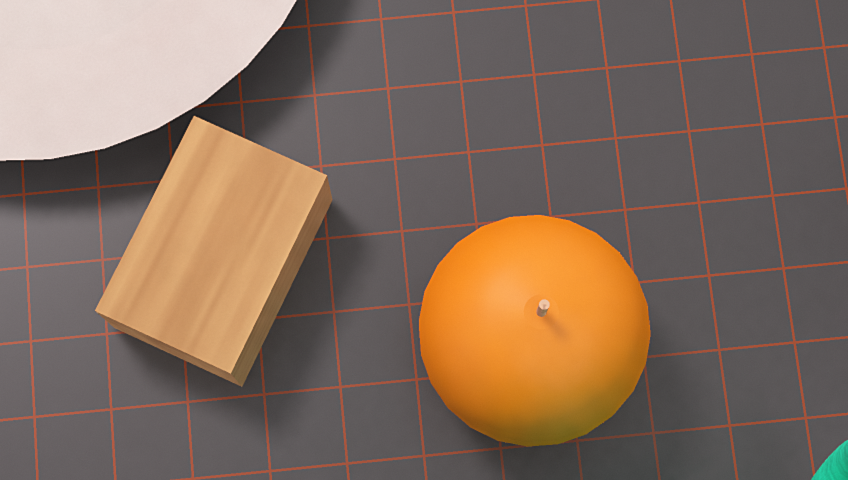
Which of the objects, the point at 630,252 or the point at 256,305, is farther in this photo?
the point at 630,252

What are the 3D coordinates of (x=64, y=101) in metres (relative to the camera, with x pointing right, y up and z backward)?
(-0.100, 0.038, -0.455)

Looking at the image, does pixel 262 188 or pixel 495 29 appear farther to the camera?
pixel 495 29

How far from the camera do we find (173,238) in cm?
43.2

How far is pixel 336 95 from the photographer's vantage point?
1.541 feet

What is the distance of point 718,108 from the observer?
18.46 inches

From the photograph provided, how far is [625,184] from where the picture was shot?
464mm

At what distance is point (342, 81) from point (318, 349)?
7.8 cm

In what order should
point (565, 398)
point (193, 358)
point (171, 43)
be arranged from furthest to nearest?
1. point (171, 43)
2. point (193, 358)
3. point (565, 398)

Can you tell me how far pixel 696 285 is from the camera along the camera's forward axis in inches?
18.03

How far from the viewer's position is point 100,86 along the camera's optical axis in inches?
18.00

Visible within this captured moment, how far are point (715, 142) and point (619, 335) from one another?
3.44 inches

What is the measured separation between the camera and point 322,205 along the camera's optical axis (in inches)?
17.72

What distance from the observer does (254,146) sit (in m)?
0.438

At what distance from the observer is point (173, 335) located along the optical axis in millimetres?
427

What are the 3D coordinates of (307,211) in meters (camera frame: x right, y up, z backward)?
(-0.031, 0.008, -0.434)

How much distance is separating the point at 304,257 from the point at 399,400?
0.048 meters

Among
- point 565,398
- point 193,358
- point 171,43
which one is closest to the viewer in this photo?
point 565,398

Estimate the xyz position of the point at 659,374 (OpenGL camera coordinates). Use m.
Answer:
(0.065, -0.037, -0.453)

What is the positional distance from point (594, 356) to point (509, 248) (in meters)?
0.034

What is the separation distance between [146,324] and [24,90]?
0.081m

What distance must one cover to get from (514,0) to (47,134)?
13.8 cm
